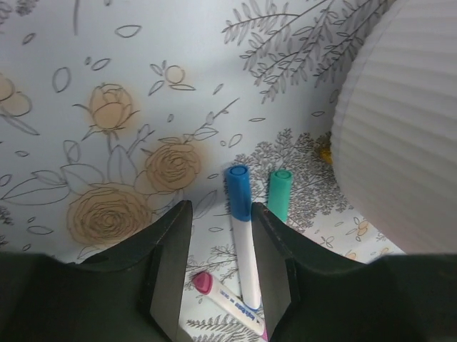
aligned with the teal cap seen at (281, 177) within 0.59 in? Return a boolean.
false
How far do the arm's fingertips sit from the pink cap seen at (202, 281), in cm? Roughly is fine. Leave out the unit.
6
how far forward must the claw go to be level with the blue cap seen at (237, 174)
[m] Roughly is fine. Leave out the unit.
0.01
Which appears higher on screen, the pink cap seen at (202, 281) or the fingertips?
the fingertips
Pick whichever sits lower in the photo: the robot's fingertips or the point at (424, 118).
the robot's fingertips
